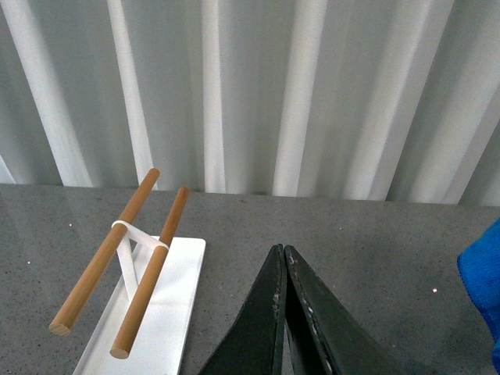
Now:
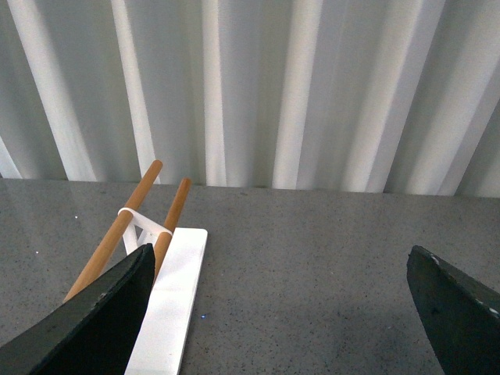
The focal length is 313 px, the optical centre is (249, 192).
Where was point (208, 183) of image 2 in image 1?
[207, 190]
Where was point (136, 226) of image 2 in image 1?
[130, 240]
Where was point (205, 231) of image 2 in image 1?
[203, 241]
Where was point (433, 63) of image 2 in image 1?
[439, 69]
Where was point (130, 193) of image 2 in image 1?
[126, 200]
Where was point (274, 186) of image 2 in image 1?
[274, 193]
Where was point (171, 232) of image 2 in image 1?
[167, 245]
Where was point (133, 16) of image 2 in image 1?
[131, 18]
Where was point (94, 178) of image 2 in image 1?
[90, 183]
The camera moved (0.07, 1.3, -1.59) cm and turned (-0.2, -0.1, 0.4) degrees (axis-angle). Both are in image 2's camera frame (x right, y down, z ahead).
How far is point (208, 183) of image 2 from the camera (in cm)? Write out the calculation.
Match in image 1: (207, 190)
Lens distortion: small
Corrected for the turn = (207, 190) rotated by (0.2, 0.1, -0.4) degrees = (208, 189)
Disparity in y = 189 − 183 = 6 px, too small to triangulate
Depth ≈ 69.1 cm
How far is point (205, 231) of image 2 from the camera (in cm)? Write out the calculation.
Match in image 1: (203, 241)
Lens distortion: small
Corrected for the turn = (203, 241) rotated by (0.2, 0.1, -0.4) degrees = (204, 240)
Disparity in y = 240 − 231 = 9 px, too small to triangulate
Depth ≈ 53.4 cm
